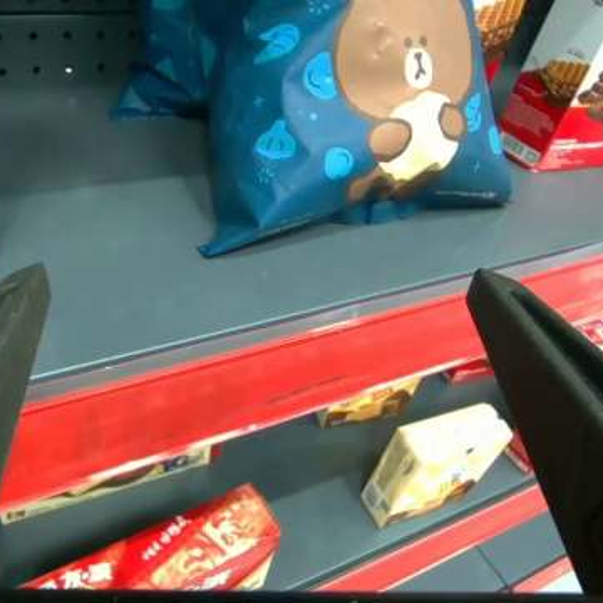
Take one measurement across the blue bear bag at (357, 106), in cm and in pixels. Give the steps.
Physical size ≈ 14.6 cm
Endpoints: (211, 132), (487, 83)
Size in the image = √((487 − 211)² + (132 − 83)²) = 280 px
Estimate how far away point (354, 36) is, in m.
0.253
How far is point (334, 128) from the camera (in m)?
0.258
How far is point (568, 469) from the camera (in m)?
0.087
